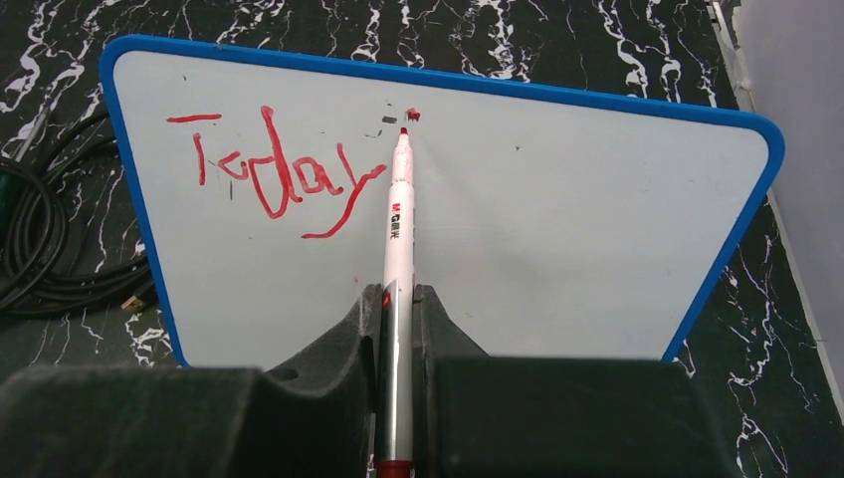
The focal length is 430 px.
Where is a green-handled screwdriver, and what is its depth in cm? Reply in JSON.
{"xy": [10, 183], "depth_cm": 34.8}
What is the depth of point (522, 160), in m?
0.193
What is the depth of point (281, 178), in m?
0.208
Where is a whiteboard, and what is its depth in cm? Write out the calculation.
Pixel: (590, 191)
Endpoints: (132, 196), (722, 266)
Span in pixels = √((722 − 132)² + (266 − 196)²) = 594 px
Physical span ≈ 29.8 cm
Depth = focal length × physical span ÷ span in pixels = 430 × 29.8 ÷ 594 = 21.6 cm
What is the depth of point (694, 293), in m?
0.218
